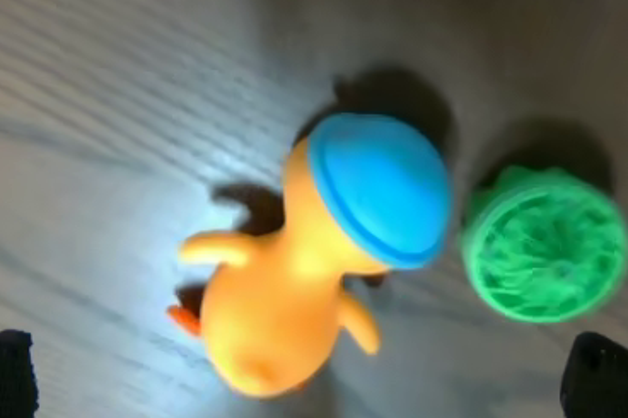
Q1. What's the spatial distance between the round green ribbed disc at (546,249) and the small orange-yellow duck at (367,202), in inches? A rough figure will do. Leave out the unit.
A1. 3

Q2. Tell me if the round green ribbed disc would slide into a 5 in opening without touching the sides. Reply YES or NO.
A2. YES

